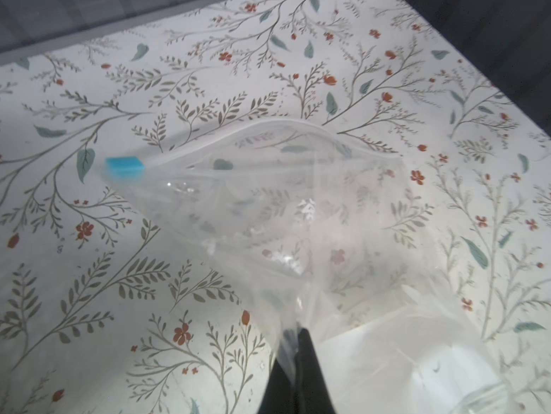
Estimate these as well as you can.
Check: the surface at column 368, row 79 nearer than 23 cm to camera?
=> no
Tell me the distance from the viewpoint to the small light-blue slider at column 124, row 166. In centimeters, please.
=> 22.7 cm
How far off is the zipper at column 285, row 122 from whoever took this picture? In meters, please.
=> 0.257 m
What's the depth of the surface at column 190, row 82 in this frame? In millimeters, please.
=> 268 mm
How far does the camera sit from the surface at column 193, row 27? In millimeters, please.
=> 298 mm
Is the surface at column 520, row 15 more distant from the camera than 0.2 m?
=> yes
